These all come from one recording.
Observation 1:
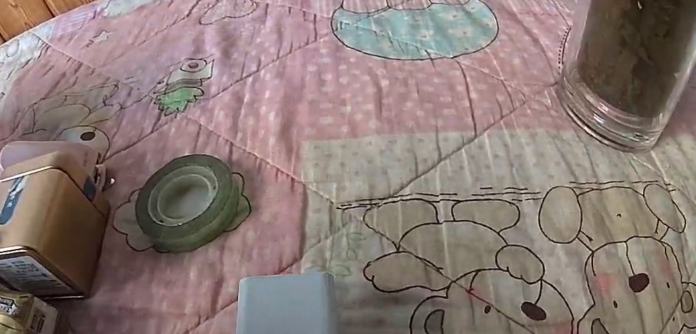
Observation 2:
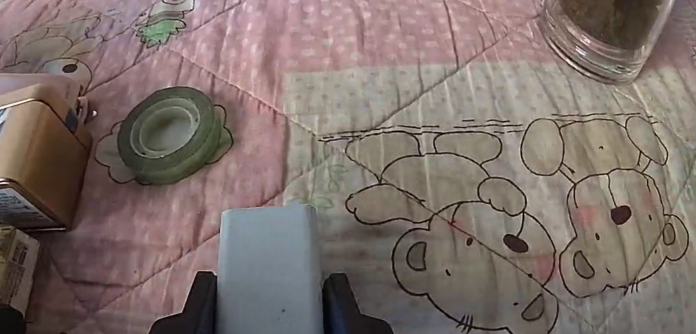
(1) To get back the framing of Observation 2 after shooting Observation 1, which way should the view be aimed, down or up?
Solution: down
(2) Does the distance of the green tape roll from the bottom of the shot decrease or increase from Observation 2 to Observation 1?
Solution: decrease
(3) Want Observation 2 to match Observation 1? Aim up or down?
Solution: up
